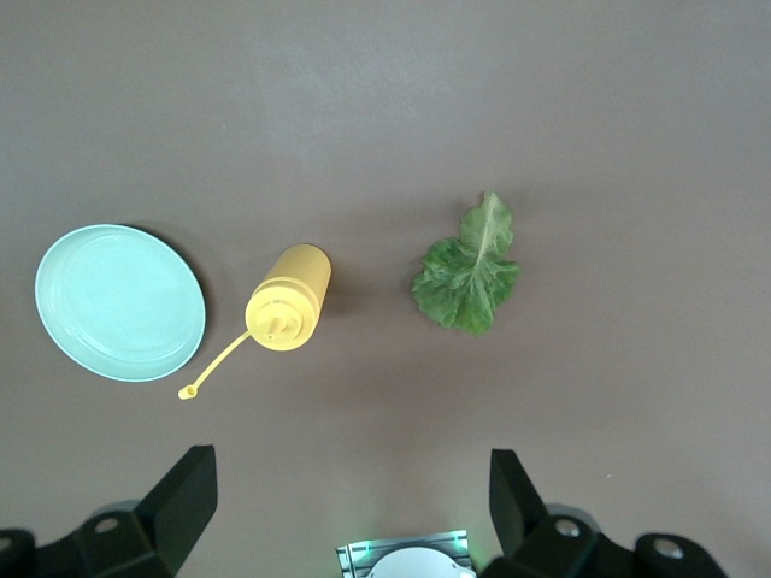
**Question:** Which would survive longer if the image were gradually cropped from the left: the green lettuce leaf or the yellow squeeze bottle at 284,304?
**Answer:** the green lettuce leaf

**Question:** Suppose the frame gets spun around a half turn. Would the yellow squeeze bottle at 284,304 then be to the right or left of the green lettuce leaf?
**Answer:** right

